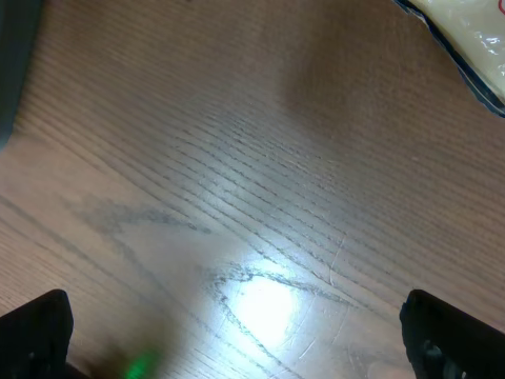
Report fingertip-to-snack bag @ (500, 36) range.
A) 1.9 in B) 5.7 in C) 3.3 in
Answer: B
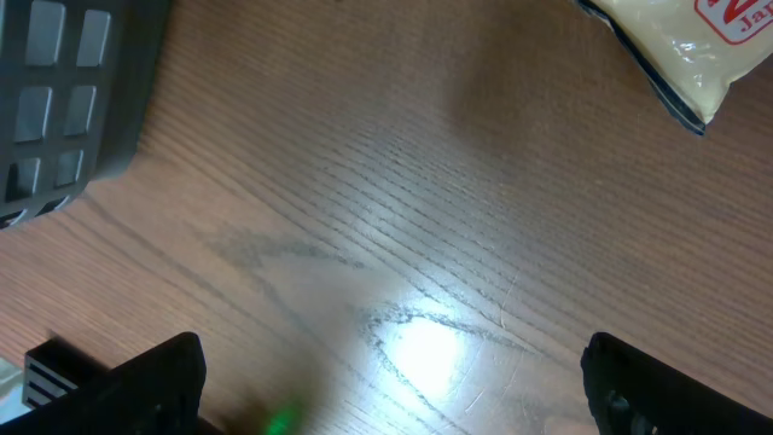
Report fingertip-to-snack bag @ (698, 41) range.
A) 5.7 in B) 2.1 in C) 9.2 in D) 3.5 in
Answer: A
